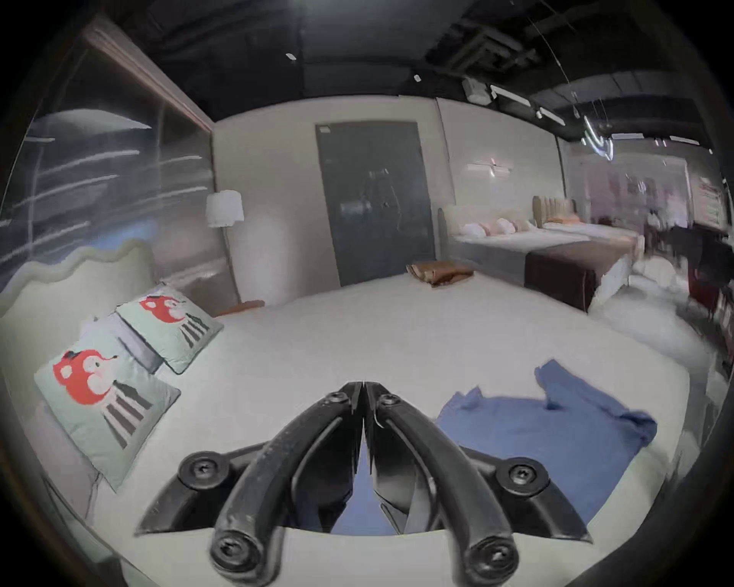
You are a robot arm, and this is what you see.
**Question:** Compare the depth of the spot at (392, 375) and the spot at (270, 148); which is closer to the camera?
**Answer:** spot at (392, 375)

**Question:** More than 7.5 ft between the camera and the spot at (281, 308)? (Y/N)
**Answer:** N

**Question:** Depth to the spot at (349, 109), please. Give it in feet.
**Answer:** 7.4

**Question:** What is the distance between the spot at (349, 109) and the spot at (181, 359), measured point to point (feet)?
**Answer:** 10.6

**Question:** Please give distance of the spot at (270, 148) from the spot at (247, 289). Give it in feet.
**Answer:** 6.1

**Question:** Is the spot at (181, 359) set back farther from the camera than the spot at (299, 233)? (Y/N)
**Answer:** N

**Question:** Depth reading at the spot at (247, 289) (feet)?
**Answer:** 8.5

